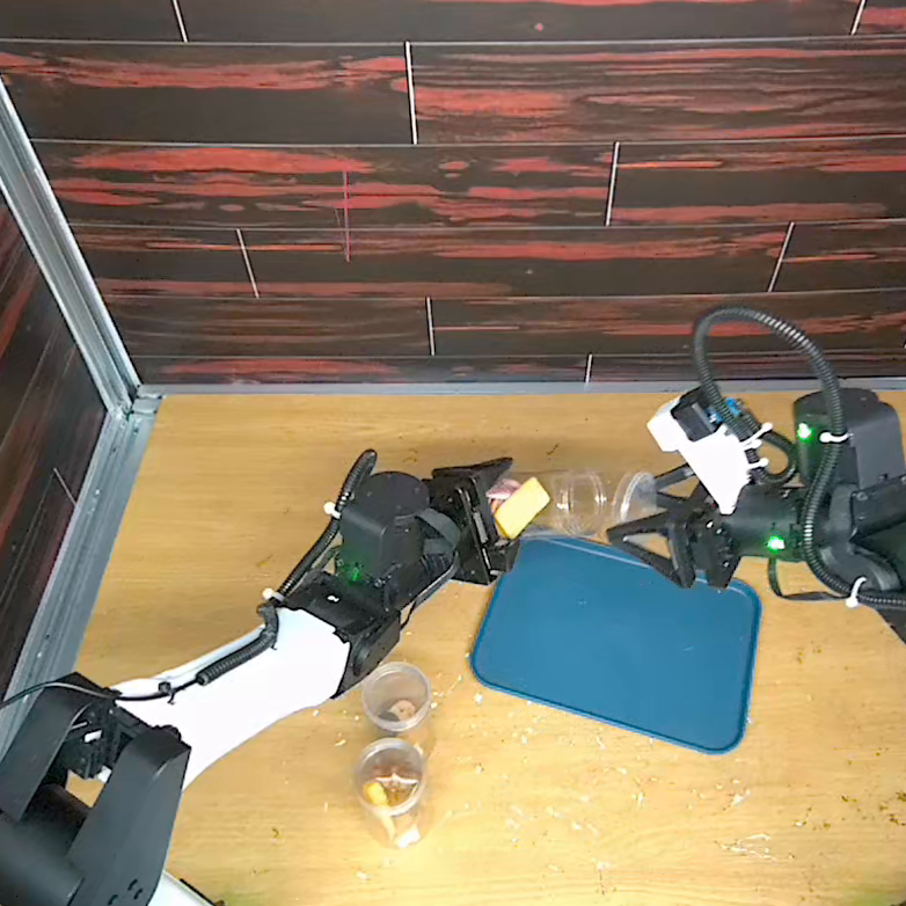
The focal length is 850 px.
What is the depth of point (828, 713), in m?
0.920
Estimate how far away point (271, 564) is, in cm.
104.2
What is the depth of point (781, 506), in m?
0.632
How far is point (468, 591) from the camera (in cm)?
101.5
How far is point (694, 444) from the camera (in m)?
0.637
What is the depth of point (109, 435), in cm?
123.7
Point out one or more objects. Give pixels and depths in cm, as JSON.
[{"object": "near clear jar", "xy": [392, 775], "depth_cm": 79.1}]
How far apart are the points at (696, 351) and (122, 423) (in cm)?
95.3
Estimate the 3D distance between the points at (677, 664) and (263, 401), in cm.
68.3
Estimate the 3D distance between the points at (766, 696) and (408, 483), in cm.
50.5
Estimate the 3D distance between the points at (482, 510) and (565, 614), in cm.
28.2
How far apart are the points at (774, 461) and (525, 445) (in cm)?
55.1
